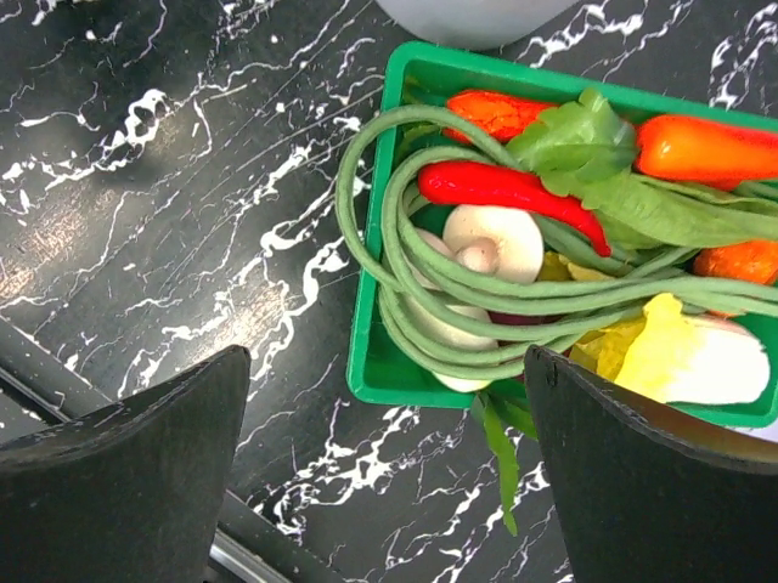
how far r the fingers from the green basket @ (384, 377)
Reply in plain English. Looks like 8.5 in.
